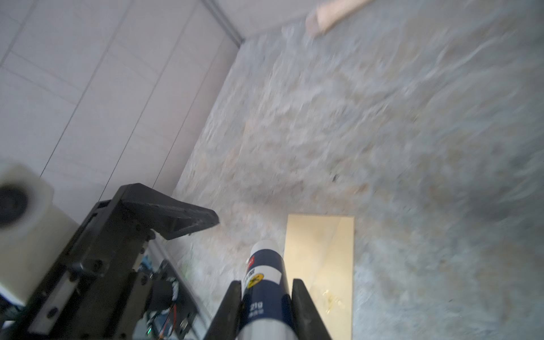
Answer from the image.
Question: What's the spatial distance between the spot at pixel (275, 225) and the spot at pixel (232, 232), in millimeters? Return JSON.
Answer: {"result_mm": 114}

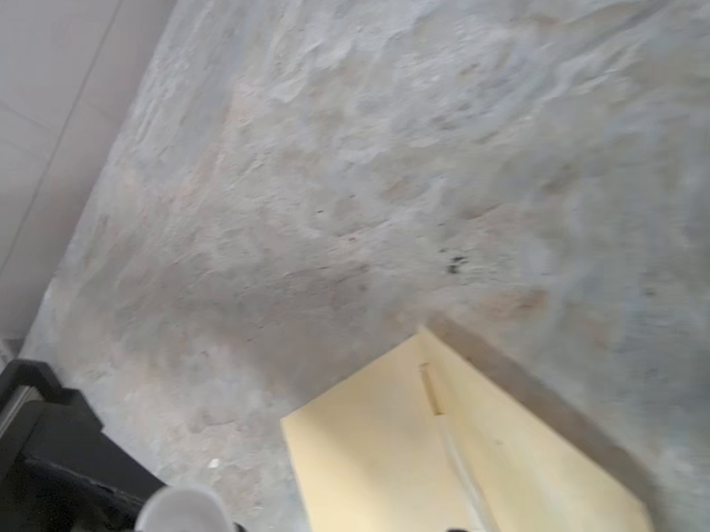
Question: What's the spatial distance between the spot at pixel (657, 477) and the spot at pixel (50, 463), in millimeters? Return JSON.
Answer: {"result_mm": 232}

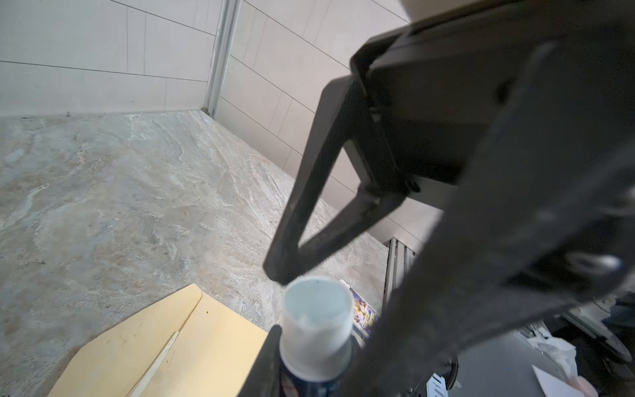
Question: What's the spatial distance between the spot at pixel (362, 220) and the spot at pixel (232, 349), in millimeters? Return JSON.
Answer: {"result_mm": 261}

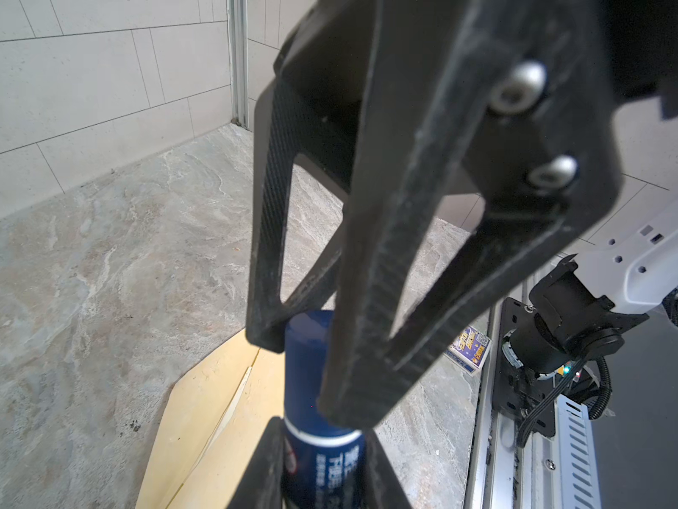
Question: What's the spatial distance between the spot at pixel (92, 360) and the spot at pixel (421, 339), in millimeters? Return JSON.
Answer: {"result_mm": 394}

